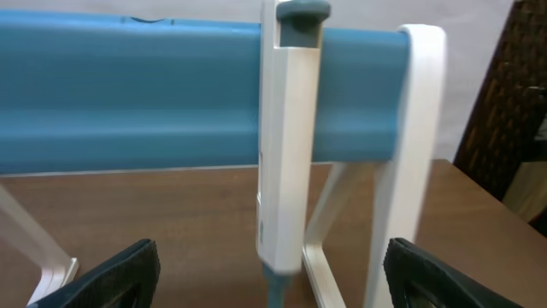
my fingertips and the pipette located at <282, 154>: how far apart? Answer: About 5.3 cm.
